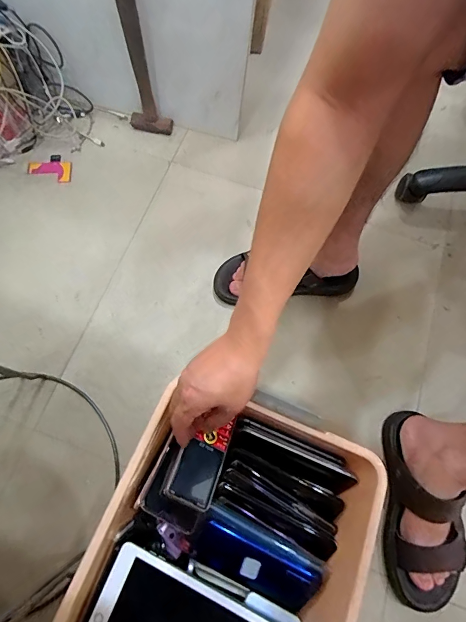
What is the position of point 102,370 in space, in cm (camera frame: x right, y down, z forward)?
(-23.3, 10.6, 63.9)

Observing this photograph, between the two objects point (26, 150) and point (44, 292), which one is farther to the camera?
point (26, 150)

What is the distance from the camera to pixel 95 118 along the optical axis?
82.3 centimetres

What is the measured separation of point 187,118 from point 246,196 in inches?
7.91

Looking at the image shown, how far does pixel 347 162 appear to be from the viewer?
1.057 ft

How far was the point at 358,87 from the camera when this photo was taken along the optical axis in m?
0.289

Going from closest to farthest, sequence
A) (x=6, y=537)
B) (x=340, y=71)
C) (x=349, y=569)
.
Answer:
(x=340, y=71) < (x=349, y=569) < (x=6, y=537)

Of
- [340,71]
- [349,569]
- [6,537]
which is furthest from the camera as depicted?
[6,537]

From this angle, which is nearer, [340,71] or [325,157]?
[340,71]

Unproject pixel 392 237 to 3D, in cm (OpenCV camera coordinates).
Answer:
(32.9, -15.2, 78.8)

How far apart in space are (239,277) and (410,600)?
0.545 metres

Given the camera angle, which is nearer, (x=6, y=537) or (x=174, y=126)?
(x=6, y=537)

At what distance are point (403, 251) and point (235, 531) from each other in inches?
24.37

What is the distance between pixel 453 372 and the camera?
694 mm

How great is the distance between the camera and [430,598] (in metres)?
0.540

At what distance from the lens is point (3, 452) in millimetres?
569

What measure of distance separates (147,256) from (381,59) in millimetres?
537

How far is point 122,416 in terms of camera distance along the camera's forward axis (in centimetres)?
61.6

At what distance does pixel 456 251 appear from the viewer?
77.6cm

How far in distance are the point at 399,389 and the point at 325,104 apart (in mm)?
533

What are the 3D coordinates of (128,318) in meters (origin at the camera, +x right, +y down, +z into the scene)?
(-0.197, 0.014, 0.674)

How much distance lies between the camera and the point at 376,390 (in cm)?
67.3

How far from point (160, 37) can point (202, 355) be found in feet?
1.915
